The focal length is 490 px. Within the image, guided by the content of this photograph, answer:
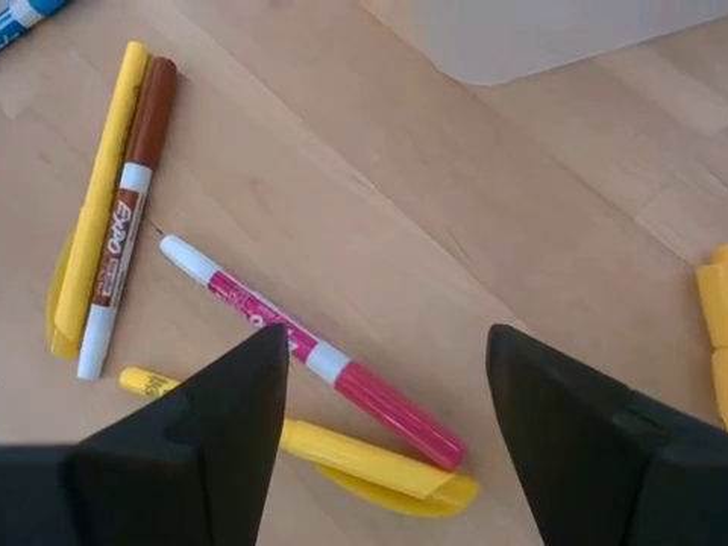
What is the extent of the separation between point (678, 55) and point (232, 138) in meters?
0.160

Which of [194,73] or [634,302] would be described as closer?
[634,302]

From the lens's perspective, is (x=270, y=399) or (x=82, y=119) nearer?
(x=270, y=399)

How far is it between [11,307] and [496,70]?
0.227m

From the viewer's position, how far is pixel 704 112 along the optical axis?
0.517ft

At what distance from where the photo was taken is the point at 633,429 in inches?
2.52

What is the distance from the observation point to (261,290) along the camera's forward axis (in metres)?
0.186

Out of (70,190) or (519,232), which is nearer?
(519,232)

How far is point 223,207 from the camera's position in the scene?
194mm

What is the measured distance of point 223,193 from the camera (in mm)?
195

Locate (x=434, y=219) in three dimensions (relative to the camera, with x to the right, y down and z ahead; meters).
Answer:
(0.025, -0.019, 0.174)

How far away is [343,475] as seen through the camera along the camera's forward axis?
0.543 ft

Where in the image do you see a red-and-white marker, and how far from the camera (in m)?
[302,348], 0.170 m

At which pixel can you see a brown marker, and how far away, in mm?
(131, 199), 196 mm

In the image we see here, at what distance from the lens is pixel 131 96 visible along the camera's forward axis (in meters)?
0.206

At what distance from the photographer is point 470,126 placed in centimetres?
17.5

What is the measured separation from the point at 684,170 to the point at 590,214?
0.031 m

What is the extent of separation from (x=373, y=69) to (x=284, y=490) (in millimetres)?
159

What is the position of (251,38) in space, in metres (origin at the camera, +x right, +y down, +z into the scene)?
(-0.047, -0.098, 0.201)
